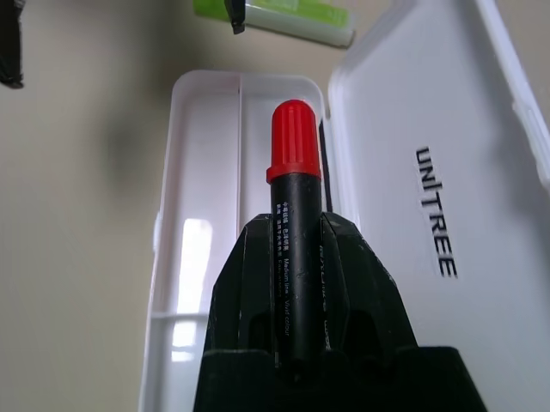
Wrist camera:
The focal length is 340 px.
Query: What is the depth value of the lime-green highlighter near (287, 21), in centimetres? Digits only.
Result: 22.7
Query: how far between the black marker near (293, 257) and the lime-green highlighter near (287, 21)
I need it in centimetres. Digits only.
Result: 18.8
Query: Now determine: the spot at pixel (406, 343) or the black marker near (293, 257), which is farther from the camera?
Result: black marker near (293, 257)
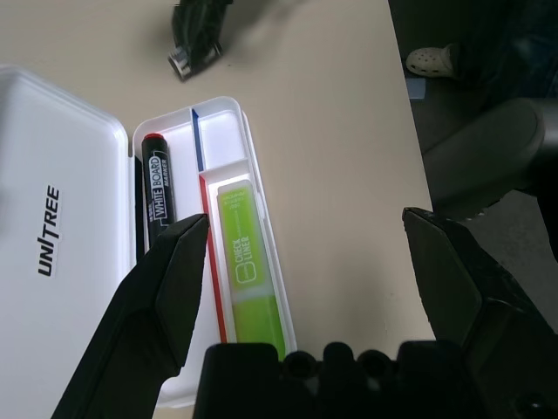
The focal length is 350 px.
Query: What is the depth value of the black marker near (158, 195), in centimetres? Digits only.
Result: 23.1
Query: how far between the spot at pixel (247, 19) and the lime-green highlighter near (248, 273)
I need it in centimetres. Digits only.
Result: 24.4
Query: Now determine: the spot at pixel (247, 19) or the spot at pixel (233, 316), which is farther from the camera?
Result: spot at pixel (247, 19)
